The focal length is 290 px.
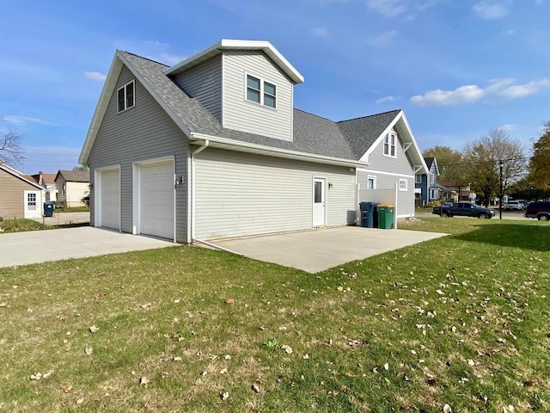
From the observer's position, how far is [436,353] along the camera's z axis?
2.91 m

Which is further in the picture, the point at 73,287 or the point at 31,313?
the point at 73,287

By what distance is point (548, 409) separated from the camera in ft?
7.05

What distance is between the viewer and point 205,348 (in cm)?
298

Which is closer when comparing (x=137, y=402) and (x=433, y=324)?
(x=137, y=402)

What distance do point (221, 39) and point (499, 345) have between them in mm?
10511

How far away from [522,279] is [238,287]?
5.27m

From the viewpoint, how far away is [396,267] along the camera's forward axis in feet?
20.4

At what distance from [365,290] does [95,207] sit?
43.0ft

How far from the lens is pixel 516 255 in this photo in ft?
24.8

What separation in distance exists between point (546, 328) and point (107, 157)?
14433 millimetres

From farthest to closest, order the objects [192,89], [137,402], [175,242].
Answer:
[192,89]
[175,242]
[137,402]

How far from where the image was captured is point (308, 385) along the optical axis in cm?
240

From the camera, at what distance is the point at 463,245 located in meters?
8.85

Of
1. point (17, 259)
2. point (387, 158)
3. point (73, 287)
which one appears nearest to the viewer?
point (73, 287)

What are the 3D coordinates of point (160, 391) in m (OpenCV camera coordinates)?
(-0.92, 1.47, 2.32)

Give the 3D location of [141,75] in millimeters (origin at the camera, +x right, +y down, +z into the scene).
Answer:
(-4566, -4478, 9930)

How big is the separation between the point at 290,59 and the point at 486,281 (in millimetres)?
10337

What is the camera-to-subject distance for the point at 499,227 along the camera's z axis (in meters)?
14.3

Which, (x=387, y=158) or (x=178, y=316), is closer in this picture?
(x=178, y=316)

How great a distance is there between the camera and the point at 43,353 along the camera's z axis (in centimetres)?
286

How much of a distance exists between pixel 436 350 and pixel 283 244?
6.16 meters

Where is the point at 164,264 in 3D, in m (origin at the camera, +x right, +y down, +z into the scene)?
(-2.43, 1.28, 6.39)
